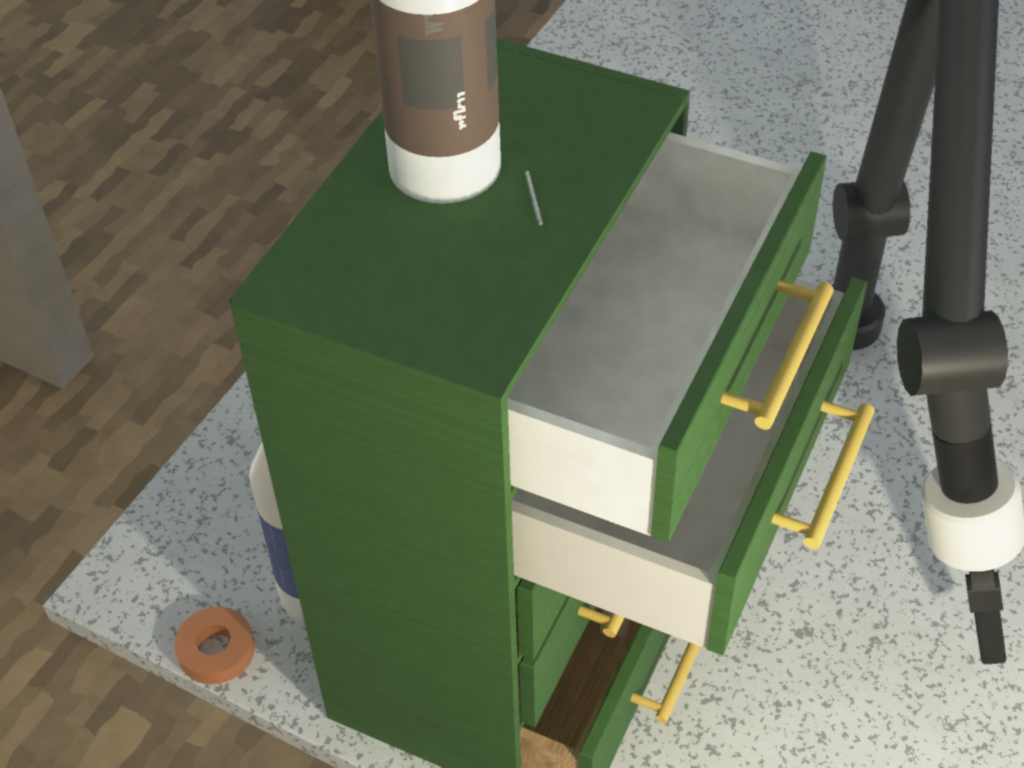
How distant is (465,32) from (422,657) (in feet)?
1.665

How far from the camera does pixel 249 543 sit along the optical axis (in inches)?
58.28

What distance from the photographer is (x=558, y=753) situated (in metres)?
1.237

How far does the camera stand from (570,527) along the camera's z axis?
3.268 ft

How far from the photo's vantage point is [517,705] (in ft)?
3.893

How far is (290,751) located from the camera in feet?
6.963

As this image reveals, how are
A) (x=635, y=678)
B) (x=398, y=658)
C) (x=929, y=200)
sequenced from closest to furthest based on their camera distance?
(x=929, y=200)
(x=398, y=658)
(x=635, y=678)

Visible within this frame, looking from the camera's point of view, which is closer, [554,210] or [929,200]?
[554,210]

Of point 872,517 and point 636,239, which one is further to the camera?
point 872,517

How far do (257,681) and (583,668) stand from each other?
0.974 ft

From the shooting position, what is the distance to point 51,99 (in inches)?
121.12

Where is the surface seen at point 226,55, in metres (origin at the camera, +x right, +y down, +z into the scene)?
(-0.595, -0.684, 3.159)

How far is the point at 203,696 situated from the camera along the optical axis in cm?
139.6

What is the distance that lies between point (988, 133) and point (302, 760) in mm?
1384

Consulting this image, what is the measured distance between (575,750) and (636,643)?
10.6 cm

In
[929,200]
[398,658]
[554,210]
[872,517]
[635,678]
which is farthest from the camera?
[872,517]

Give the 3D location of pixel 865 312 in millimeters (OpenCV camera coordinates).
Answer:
(374, -76, 1605)

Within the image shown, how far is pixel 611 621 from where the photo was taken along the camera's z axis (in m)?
1.220

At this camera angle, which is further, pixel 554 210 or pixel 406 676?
pixel 406 676

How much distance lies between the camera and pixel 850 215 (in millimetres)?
1489

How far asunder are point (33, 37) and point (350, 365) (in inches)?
100.63

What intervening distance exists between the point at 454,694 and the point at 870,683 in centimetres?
40.2

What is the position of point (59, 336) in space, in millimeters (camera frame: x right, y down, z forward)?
(-747, -78, 2503)
